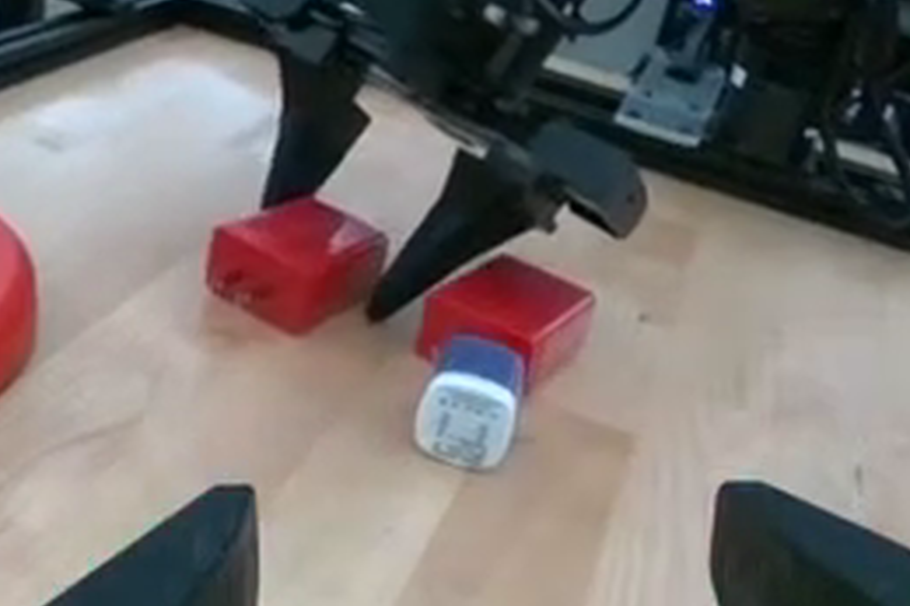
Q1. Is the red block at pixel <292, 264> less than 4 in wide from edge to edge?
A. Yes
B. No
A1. A

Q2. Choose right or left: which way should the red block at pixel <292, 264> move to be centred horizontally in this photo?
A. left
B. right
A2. B

